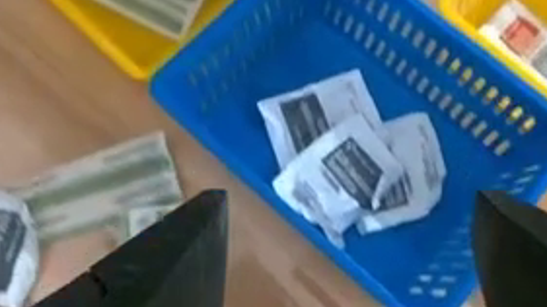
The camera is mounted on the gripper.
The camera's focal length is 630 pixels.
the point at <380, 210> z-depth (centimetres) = 30
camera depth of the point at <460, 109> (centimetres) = 31
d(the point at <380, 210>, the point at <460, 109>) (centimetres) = 6
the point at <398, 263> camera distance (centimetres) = 30
